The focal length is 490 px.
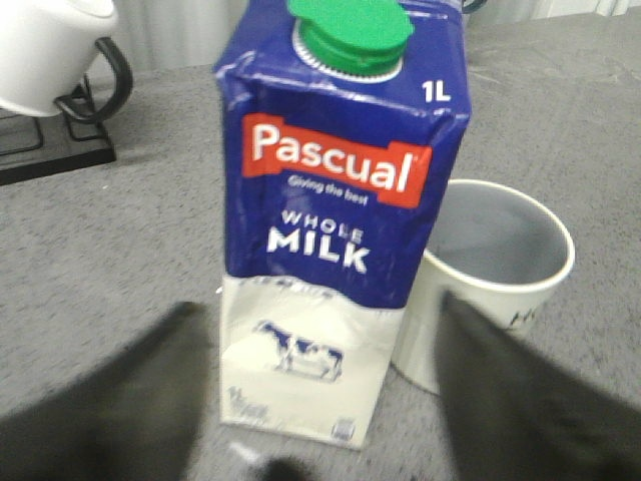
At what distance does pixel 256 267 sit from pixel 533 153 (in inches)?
15.38

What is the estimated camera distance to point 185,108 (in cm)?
50.0

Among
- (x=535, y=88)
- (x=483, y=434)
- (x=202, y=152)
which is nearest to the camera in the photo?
(x=483, y=434)

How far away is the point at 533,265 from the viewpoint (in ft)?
0.83

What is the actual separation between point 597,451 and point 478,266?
23.5cm

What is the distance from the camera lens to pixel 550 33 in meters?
0.75

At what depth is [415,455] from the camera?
0.811 feet

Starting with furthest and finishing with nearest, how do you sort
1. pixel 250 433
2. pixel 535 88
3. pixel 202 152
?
1. pixel 535 88
2. pixel 202 152
3. pixel 250 433

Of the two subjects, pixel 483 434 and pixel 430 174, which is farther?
pixel 430 174

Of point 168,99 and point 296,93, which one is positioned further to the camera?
point 168,99

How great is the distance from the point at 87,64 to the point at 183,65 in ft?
0.82

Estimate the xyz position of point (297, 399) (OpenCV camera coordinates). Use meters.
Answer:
(-0.010, 0.080, 0.218)

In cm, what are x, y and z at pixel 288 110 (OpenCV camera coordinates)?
(-0.9, -2.9, 13.2)

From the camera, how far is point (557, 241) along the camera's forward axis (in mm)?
237

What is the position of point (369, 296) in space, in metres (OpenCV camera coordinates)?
(0.016, 0.027, 0.169)

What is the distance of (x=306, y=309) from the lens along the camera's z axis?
18.1 centimetres

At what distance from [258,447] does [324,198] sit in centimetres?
15.6

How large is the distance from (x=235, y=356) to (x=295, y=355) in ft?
0.09

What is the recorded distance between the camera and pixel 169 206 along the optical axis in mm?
380

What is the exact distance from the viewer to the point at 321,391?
210 mm

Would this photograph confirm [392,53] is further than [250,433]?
No

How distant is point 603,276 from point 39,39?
410 millimetres

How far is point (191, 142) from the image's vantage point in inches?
17.81
